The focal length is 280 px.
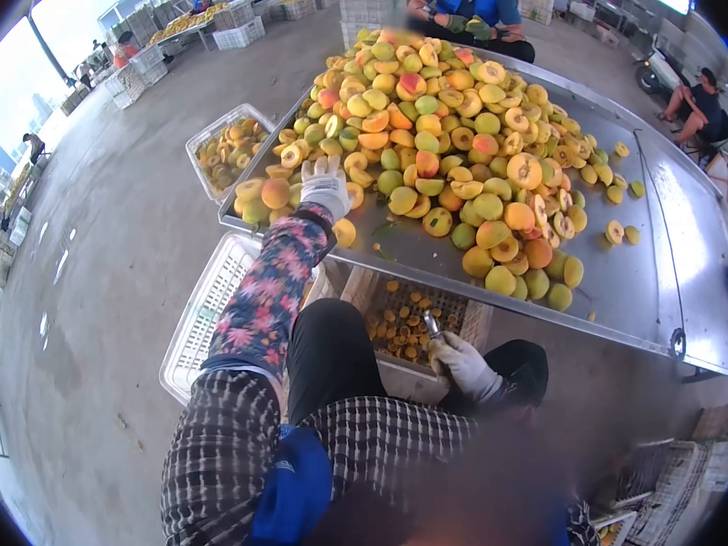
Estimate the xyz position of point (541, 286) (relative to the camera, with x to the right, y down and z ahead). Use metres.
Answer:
(0.361, 0.028, 0.485)

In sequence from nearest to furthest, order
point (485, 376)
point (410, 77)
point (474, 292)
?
1. point (485, 376)
2. point (474, 292)
3. point (410, 77)

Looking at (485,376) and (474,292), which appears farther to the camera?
(474,292)

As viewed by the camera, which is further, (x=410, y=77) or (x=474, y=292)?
(x=410, y=77)

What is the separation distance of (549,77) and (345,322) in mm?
1332

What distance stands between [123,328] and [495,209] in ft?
4.889

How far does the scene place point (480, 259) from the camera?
509 millimetres

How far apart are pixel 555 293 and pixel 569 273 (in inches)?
2.04

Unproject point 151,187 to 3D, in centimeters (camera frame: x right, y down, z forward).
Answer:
(-129.9, -52.1, 128.9)

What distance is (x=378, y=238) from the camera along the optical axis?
0.595 meters

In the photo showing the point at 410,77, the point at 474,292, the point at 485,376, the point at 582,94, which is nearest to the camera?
the point at 485,376

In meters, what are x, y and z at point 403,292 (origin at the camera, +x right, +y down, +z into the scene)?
(0.133, 0.066, 0.933)

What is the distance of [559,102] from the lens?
74.3cm

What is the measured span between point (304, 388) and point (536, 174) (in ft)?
2.025

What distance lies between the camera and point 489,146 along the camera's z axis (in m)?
0.535

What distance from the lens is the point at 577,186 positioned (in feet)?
1.957

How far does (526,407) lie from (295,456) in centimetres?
32.7

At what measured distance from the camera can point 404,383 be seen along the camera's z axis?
2.679 ft

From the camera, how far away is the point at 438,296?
0.904 m

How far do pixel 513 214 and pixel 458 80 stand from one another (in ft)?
1.310

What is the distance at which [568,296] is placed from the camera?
46.6 centimetres

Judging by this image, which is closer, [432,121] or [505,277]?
[505,277]

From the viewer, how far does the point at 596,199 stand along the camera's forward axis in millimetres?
571
